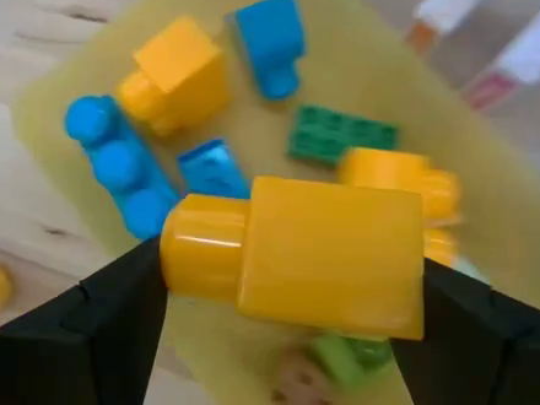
<question>How wide should I open the fingers to get around the chunky yellow two-stud brick at (173, 92)? Reply in plain English.</question>
<answer>Somewhere near 6.1 cm.</answer>
